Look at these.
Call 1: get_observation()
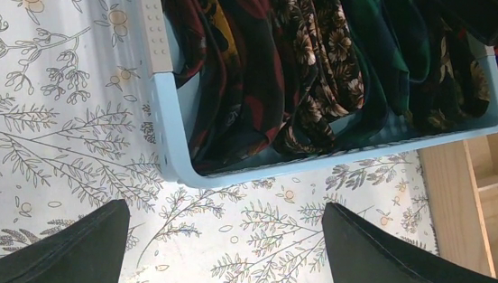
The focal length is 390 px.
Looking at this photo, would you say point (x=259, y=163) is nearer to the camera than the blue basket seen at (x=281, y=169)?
No.

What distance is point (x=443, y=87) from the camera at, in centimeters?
32.6

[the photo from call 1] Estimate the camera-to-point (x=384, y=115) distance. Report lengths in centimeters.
33.4

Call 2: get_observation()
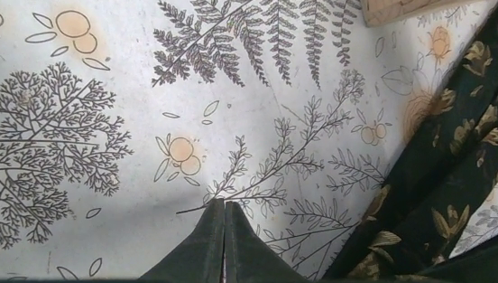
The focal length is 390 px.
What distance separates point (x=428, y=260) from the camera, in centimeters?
20.1

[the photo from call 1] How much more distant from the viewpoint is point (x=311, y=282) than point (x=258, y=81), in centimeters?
6.1

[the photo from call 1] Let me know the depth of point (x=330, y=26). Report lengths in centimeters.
30.4

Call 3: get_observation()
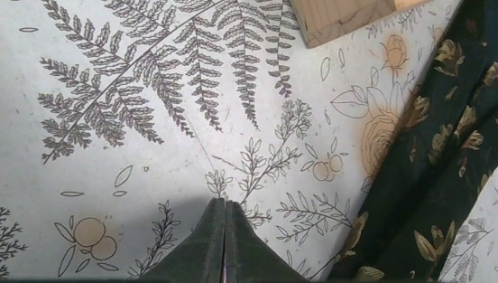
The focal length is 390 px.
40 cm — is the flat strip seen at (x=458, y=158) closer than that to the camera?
Yes.

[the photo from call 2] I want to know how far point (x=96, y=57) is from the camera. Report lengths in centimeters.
13.9

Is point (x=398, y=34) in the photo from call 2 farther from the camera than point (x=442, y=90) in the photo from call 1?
No.

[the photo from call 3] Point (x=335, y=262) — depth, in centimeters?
18.2

